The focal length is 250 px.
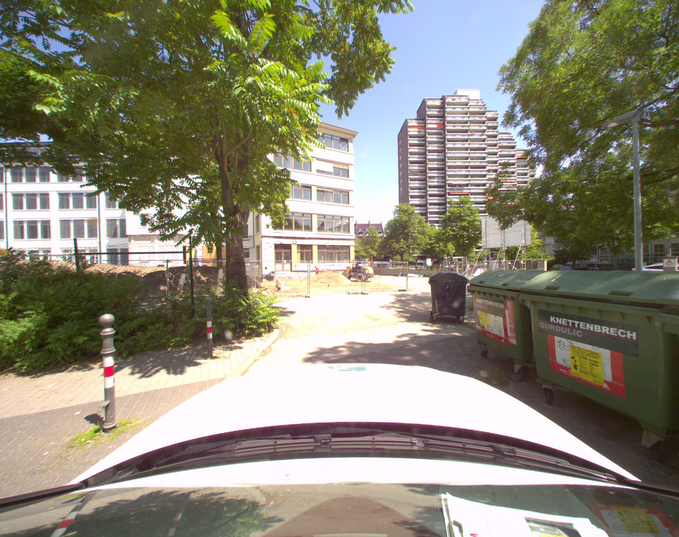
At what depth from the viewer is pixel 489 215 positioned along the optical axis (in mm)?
10804

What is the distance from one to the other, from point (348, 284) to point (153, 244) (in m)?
27.4

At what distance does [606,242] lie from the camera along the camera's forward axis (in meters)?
38.1

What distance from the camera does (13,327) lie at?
386cm

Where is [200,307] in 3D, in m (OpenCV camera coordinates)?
(-3.52, 0.98, 6.20)

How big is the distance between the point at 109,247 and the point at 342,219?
33795 mm

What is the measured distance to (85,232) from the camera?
121 feet

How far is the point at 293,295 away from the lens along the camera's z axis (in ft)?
48.9

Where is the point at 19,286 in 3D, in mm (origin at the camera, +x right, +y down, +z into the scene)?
(-5767, 338, 4507)

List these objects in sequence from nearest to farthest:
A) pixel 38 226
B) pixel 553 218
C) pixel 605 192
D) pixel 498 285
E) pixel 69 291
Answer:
pixel 498 285 < pixel 69 291 < pixel 605 192 < pixel 553 218 < pixel 38 226

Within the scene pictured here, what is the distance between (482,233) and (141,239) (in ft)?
140

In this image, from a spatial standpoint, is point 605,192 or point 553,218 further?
point 553,218

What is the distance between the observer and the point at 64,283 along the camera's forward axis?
186 inches

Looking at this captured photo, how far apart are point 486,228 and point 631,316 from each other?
3020 cm

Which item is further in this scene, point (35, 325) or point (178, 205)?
point (178, 205)

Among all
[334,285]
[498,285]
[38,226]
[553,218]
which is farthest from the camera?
[38,226]

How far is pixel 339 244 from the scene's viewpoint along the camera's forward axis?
3631 cm

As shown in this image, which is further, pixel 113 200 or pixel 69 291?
pixel 113 200

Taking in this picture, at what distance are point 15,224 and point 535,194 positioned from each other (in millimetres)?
61578

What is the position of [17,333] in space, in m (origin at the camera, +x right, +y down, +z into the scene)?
(-4.82, 0.97, 3.75)

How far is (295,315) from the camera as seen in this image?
859 centimetres

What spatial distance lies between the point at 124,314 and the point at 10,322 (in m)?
1.41

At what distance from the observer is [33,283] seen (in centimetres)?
449
